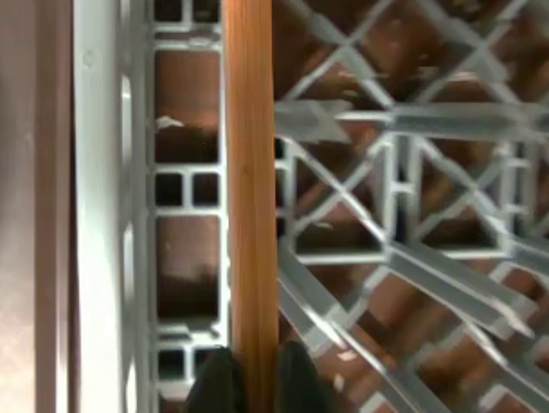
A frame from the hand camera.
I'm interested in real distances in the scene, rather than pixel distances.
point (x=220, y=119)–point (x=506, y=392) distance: 16.6 cm.
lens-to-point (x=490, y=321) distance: 16.4 cm.
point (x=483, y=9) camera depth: 23.8 cm.
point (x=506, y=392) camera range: 25.6 cm.
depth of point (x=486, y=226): 24.3 cm.
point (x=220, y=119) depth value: 22.3 cm.
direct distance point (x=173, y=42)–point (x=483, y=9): 12.6 cm.
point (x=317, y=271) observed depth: 23.6 cm.
